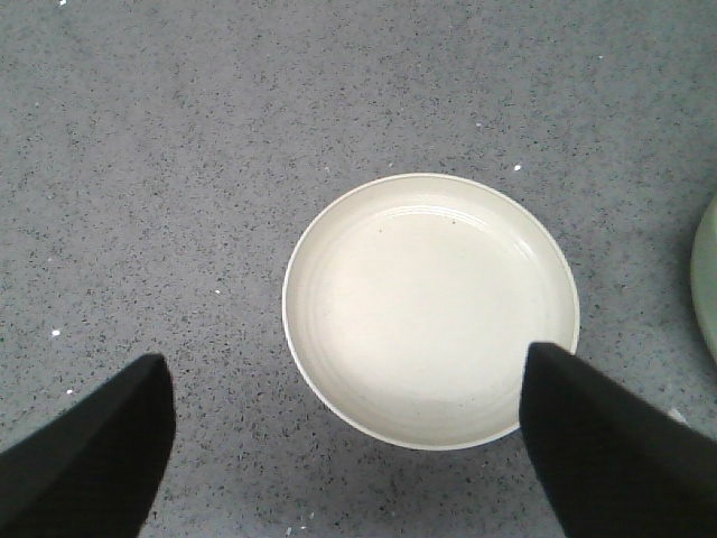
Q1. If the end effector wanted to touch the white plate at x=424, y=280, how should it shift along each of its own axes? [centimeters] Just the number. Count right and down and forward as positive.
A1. +6.0, +9.5, +25.2

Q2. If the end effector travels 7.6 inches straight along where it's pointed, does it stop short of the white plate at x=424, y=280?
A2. yes

